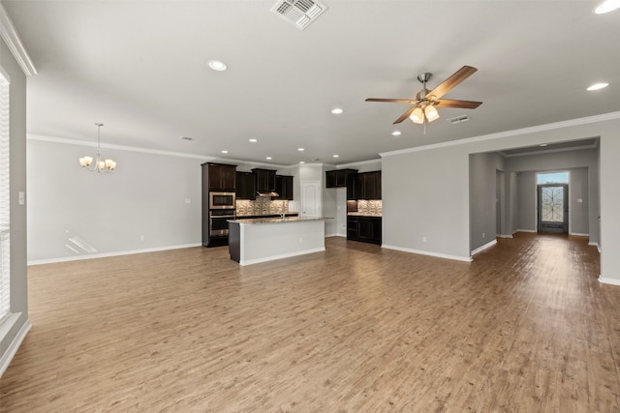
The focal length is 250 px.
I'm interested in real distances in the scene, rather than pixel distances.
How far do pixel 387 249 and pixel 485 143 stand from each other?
3521 millimetres

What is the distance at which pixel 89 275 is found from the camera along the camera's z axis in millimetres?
4633

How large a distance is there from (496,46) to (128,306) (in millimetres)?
5062

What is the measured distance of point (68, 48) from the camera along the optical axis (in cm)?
234

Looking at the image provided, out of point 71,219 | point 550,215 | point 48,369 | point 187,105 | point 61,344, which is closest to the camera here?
point 48,369

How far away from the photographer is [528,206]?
1015 cm

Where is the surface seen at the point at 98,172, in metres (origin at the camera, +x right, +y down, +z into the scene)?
(-5.13, -0.82, 6.03)

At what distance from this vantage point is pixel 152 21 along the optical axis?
1.96 m

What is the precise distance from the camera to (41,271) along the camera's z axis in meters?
4.84

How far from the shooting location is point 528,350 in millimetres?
2307

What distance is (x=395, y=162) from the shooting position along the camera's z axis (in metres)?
7.00

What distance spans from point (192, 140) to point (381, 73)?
461 centimetres

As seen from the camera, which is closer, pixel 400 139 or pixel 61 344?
pixel 61 344

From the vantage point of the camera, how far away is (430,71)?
2.66m

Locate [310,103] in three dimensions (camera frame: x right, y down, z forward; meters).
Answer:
(0.01, -1.48, 3.58)

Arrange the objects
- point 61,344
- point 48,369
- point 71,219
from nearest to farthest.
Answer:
point 48,369
point 61,344
point 71,219

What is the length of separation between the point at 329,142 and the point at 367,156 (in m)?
2.21

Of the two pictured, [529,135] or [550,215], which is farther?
[550,215]

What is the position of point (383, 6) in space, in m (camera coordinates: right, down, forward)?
(0.53, -1.45, 1.80)

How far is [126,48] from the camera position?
230 cm

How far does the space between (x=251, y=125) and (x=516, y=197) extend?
439 inches

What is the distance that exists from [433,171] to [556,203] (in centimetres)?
766

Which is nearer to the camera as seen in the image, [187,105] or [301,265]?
[187,105]
